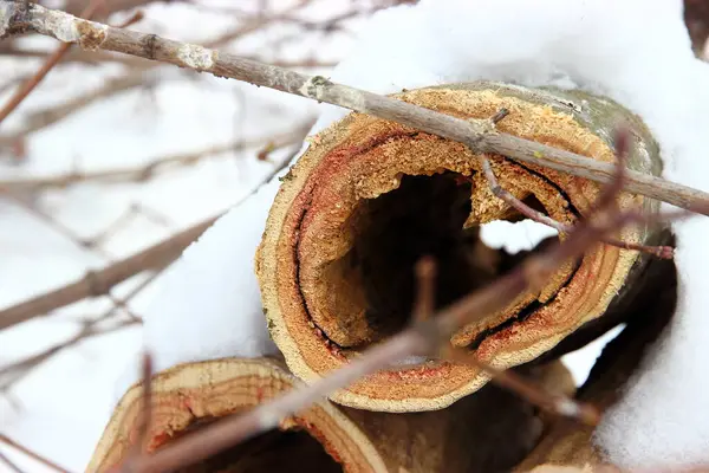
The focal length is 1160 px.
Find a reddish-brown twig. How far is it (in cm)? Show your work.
Pixel: (550, 220)
Edge pixels: (479, 159), (670, 258)
Size in the image = √((670 − 479)² + (258 − 159)²) = 215 px
Real size ≈ 7.0 cm
Depth = focal length × real size ÷ size in the image = 1160 × 7.0 ÷ 215 = 37.8 cm
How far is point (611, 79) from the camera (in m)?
0.485
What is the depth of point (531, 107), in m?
0.400
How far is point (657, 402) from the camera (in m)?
0.449
